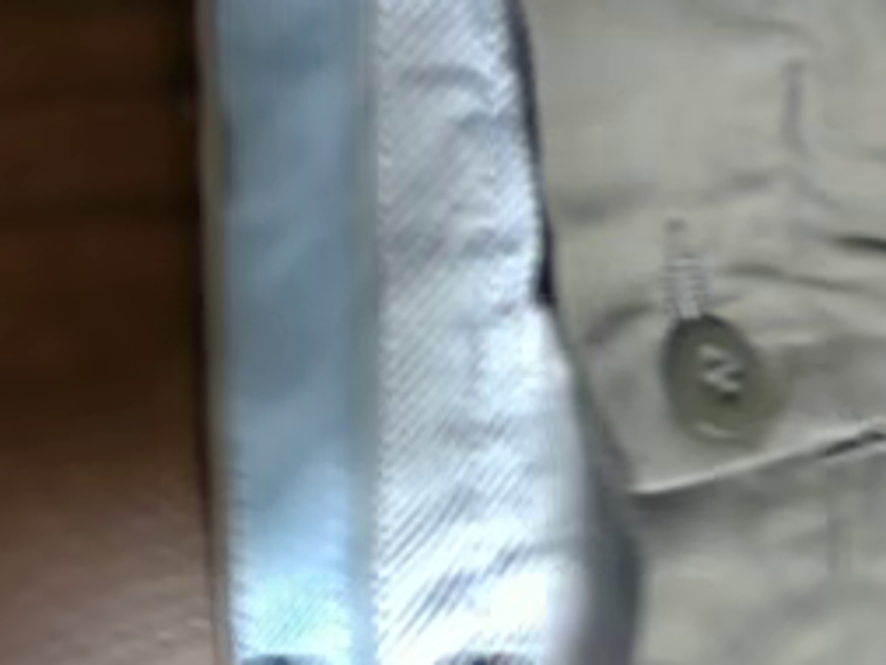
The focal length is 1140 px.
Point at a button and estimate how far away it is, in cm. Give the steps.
Pixel: (716, 376)
Opposite edges: (717, 320), (717, 439)
Span in pixels = 439 − 320 = 119 px
True span ≈ 1.6 cm
Distance from the camera = focal length × true span ÷ span in pixels = 1140 × 1.6 ÷ 119 = 15.3 cm
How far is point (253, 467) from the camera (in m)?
0.14
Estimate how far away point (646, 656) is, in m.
0.14
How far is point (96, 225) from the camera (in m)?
0.14
